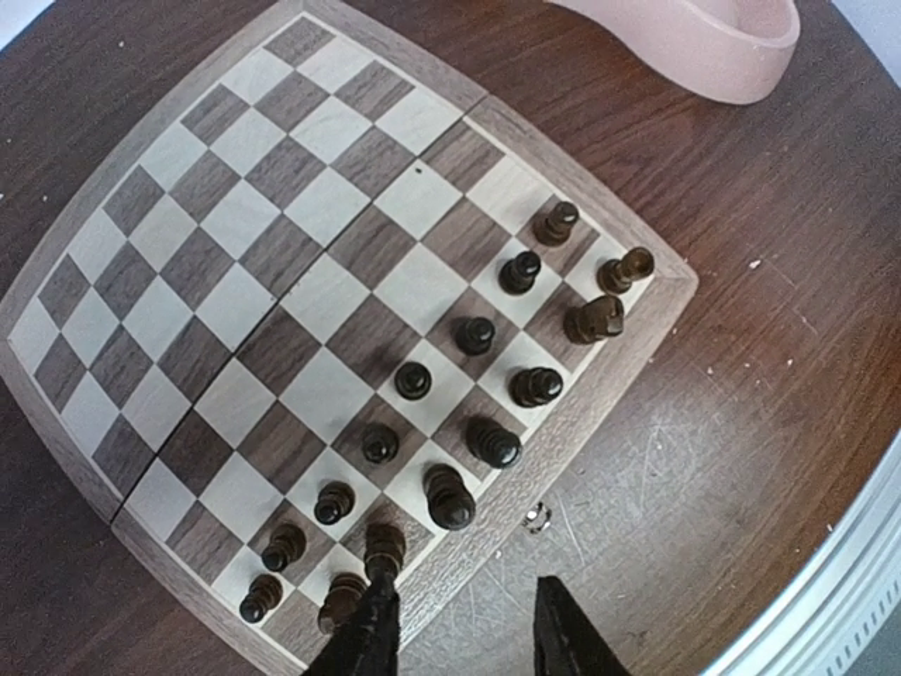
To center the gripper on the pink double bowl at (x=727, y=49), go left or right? right
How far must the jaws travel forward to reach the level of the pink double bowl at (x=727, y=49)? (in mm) 217
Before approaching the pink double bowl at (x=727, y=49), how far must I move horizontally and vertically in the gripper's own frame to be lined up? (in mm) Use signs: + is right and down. (160, -165)
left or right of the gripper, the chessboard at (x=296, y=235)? left
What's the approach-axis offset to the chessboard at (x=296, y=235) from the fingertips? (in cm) 14.0
